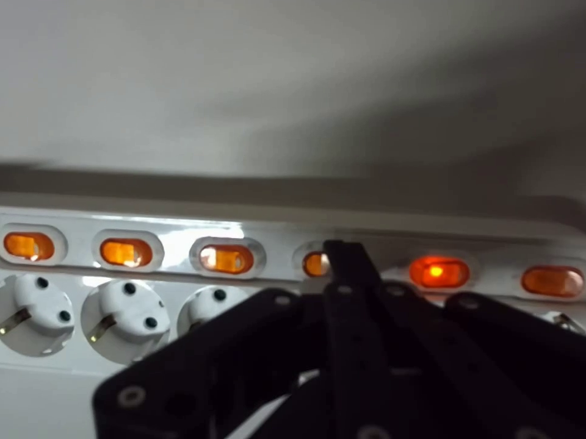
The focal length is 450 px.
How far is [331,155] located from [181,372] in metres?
0.133

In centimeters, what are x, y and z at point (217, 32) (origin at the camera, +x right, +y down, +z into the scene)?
(-3.3, -8.1, 19.1)

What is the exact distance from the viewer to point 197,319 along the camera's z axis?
0.640 feet

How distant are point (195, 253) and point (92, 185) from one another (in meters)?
0.071

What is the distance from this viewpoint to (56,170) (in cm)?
20.8

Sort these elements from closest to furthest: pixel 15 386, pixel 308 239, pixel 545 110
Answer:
1. pixel 308 239
2. pixel 545 110
3. pixel 15 386

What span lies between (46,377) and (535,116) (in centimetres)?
27.3

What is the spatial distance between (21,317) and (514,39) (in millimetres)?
247

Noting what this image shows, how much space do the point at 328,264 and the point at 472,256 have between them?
5.6 centimetres

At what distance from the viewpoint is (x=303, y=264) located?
178 millimetres

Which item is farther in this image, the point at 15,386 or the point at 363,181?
the point at 15,386

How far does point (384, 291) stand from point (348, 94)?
0.326ft

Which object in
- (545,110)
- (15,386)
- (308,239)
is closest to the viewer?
(308,239)

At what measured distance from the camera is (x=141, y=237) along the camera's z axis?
178mm

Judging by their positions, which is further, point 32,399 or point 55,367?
point 32,399

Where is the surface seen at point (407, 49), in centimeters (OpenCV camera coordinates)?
(4.7, -7.1, 19.1)

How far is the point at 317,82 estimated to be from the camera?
0.195 m

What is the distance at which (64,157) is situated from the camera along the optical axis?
206 millimetres

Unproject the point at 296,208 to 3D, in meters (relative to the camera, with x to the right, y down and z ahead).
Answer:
(0.001, -0.005, 0.202)

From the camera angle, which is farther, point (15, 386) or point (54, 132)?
point (15, 386)

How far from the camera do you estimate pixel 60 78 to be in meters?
0.197

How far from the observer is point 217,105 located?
0.650 feet

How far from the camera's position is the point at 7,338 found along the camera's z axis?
0.628ft
